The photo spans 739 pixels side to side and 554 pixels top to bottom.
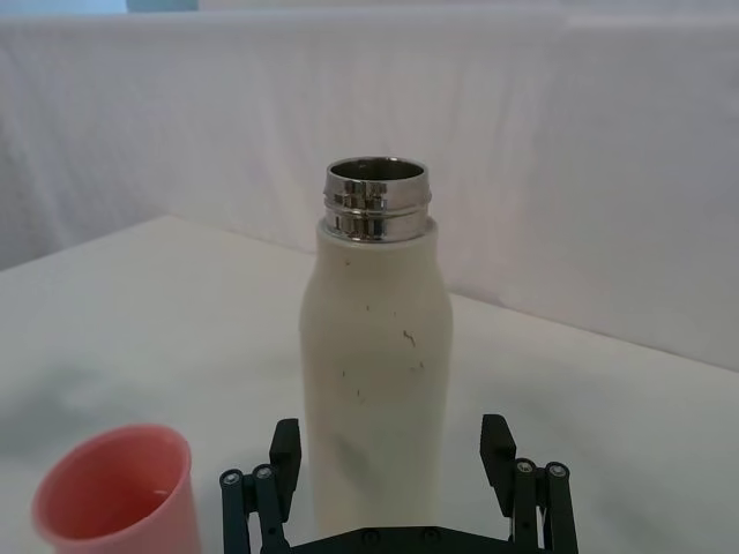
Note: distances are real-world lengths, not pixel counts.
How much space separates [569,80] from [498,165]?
0.096 meters

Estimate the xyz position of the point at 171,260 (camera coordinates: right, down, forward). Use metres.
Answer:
(-0.288, -0.034, 0.646)

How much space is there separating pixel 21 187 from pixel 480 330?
3.226 feet

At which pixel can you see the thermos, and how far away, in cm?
(377, 368), 19.2 cm

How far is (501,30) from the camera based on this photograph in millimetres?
393

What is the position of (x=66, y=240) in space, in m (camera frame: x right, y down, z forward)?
(-0.691, -0.098, 1.013)

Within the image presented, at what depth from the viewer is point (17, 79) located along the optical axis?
84.2cm

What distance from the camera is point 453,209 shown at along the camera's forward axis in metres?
0.494

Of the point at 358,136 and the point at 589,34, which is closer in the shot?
the point at 589,34

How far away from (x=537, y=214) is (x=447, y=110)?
0.136 m

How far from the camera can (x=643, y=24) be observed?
13.51 inches

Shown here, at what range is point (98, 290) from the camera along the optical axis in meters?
0.568

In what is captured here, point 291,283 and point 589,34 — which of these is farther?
point 291,283

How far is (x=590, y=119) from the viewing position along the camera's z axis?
0.385m

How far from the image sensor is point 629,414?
1.215 feet

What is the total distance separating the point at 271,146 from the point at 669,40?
1.430ft

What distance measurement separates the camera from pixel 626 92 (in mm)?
364

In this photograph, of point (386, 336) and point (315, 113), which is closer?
point (386, 336)

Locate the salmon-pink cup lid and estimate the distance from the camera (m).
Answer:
(113, 493), 0.247 m
